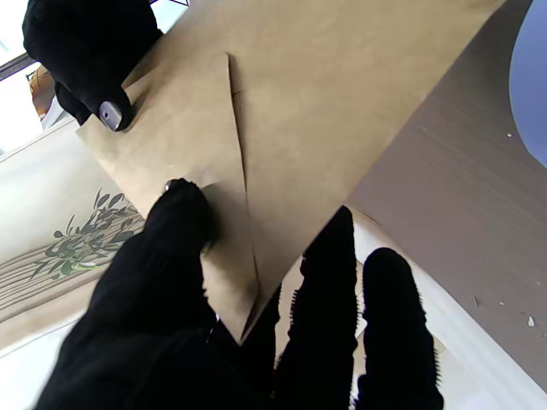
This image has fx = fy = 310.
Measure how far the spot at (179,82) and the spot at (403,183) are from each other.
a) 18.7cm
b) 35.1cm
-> b
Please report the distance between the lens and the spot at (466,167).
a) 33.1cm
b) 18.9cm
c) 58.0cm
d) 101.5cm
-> a
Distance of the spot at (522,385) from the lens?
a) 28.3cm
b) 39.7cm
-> b
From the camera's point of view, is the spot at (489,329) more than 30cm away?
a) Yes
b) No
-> a
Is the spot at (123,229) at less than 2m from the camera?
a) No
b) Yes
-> b
